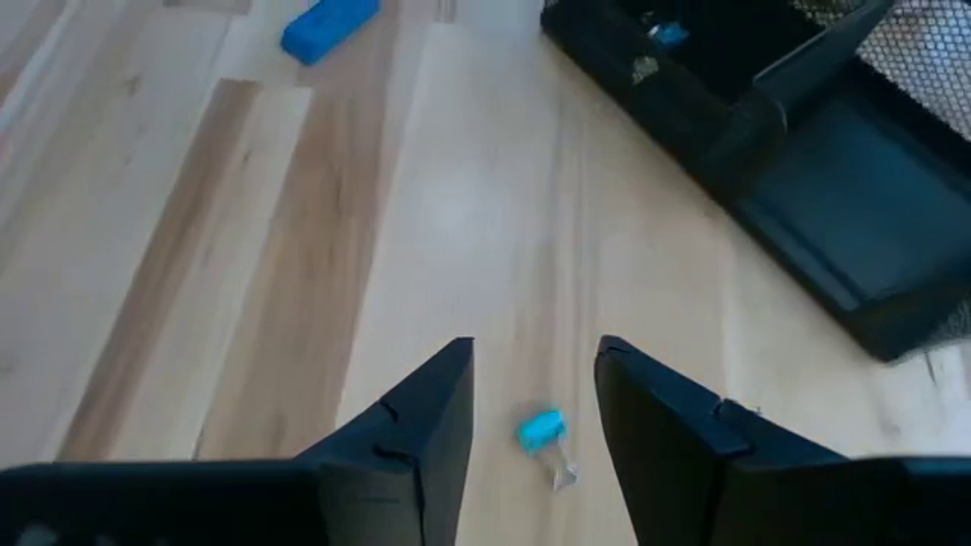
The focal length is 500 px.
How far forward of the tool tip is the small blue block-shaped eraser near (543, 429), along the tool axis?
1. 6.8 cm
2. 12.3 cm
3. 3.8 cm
3. 3.8 cm
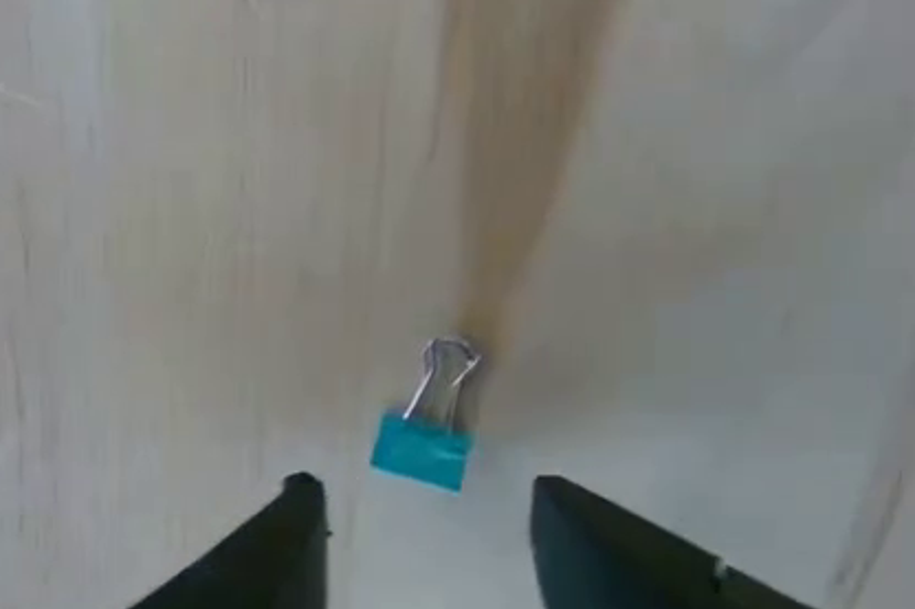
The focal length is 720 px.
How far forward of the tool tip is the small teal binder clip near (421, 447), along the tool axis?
1.3 cm.
